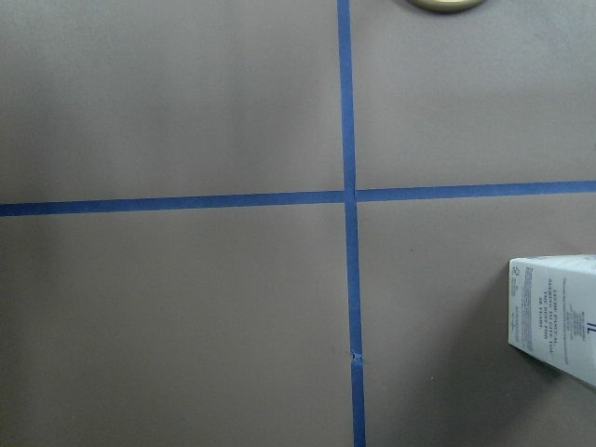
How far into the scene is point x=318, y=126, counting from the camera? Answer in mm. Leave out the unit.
362
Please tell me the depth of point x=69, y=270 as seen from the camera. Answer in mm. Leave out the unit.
368
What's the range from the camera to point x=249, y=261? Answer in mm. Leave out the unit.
363
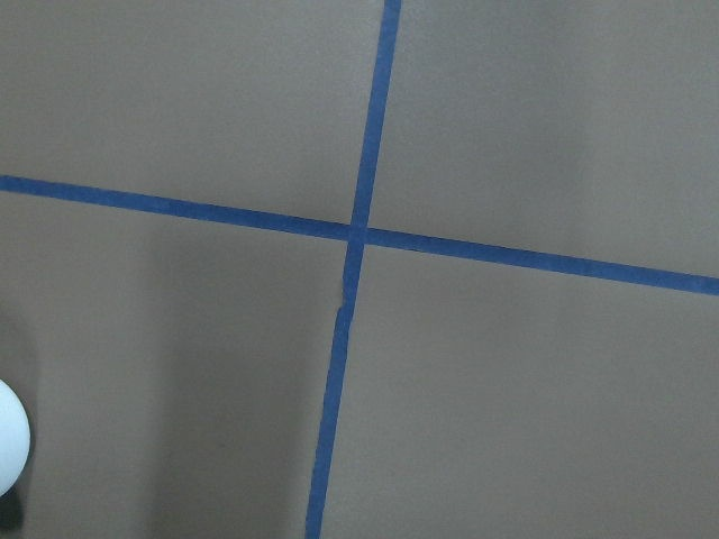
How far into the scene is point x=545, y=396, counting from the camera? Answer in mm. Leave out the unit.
309
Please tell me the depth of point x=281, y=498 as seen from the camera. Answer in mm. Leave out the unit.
315
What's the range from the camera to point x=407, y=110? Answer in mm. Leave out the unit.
308
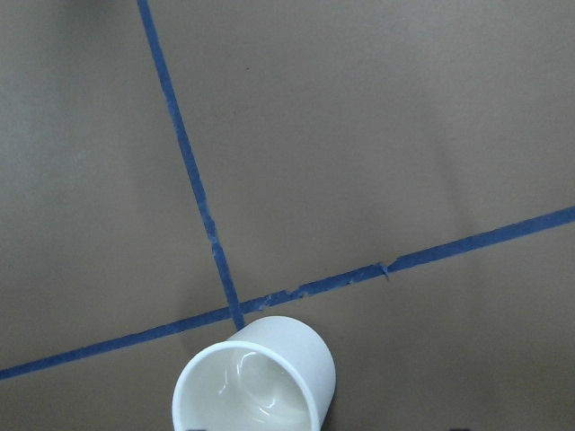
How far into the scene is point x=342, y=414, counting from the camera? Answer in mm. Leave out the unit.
319
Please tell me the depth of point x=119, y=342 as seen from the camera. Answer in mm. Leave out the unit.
373
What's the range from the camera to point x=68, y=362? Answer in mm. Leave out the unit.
388
